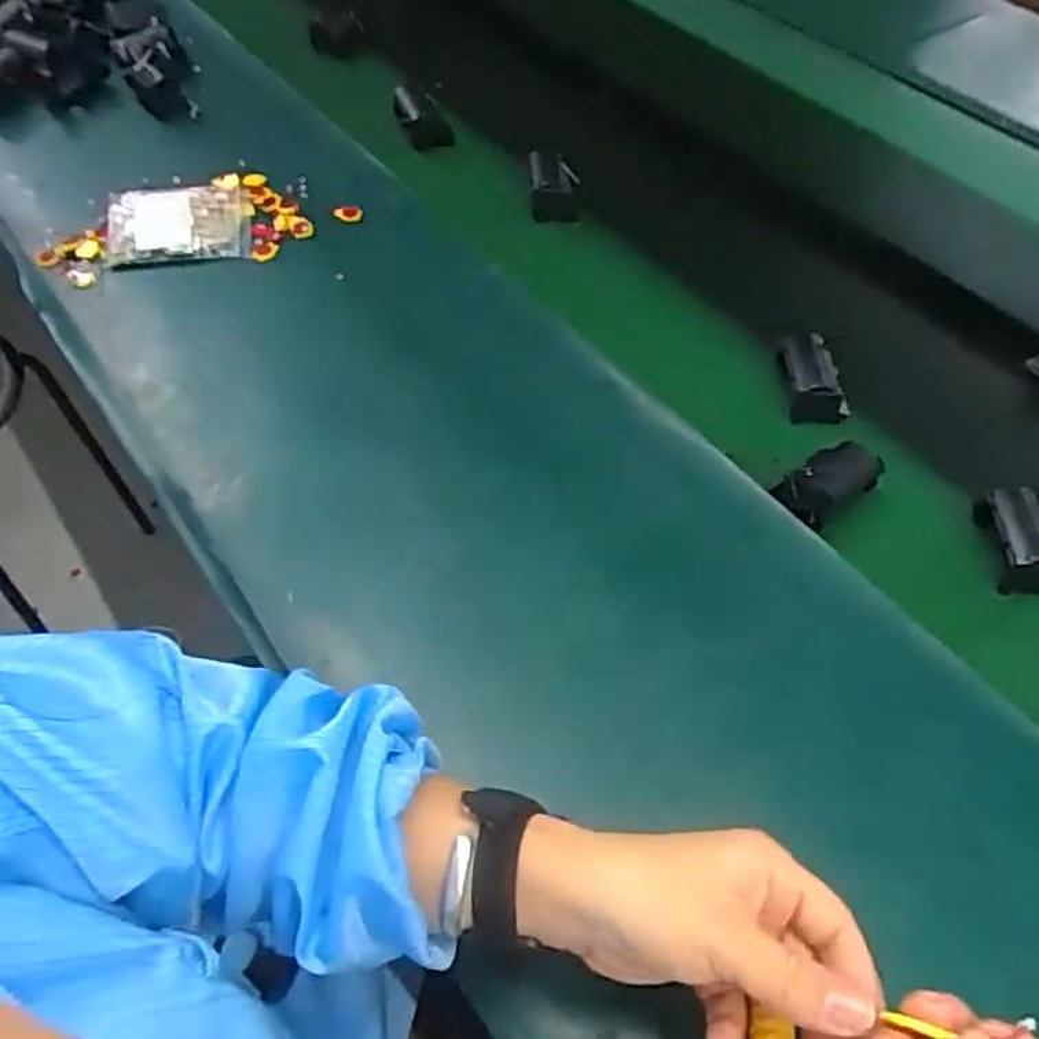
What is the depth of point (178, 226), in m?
0.797
